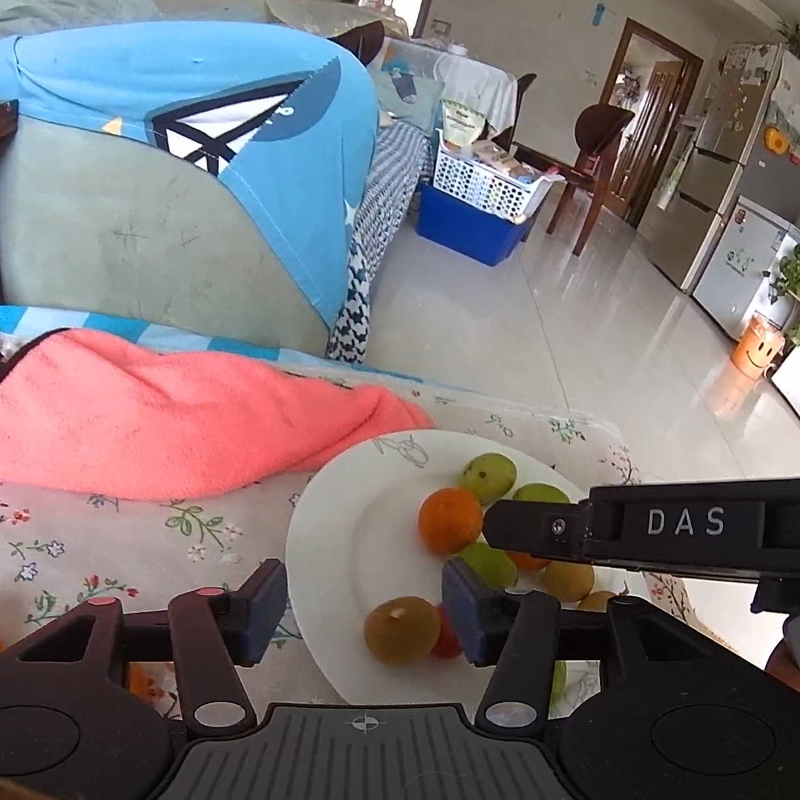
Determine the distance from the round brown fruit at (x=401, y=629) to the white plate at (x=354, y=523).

7.3 cm.

